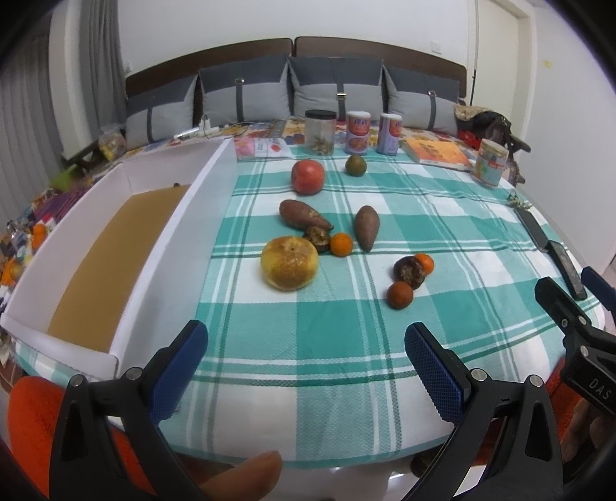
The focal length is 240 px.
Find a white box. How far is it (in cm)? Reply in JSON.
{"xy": [163, 300], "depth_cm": 18.7}
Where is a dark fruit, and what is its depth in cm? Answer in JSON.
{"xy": [407, 268], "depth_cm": 27.6}
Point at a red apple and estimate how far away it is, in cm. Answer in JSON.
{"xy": [307, 173], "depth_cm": 41.1}
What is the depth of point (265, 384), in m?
0.20
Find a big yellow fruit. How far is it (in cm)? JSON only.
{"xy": [289, 259], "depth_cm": 25.6}
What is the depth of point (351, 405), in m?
0.18
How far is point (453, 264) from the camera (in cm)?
30.9
